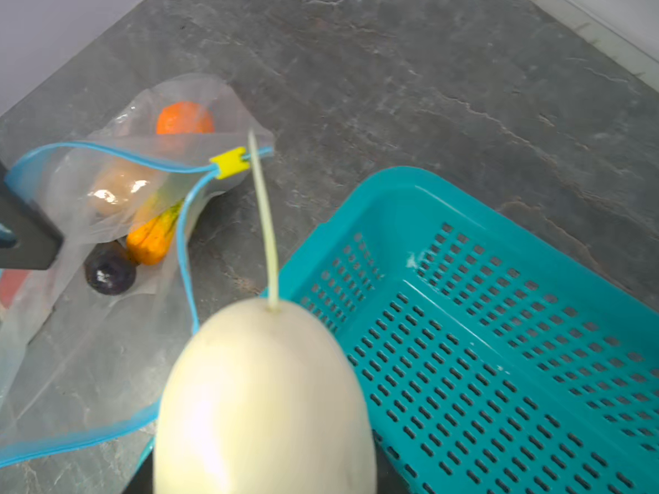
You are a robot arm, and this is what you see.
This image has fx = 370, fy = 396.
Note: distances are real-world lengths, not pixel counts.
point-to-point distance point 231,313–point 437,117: 13.4 inches
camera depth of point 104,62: 18.1 inches
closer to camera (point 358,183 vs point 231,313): Point 231,313
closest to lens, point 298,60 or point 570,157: Point 570,157
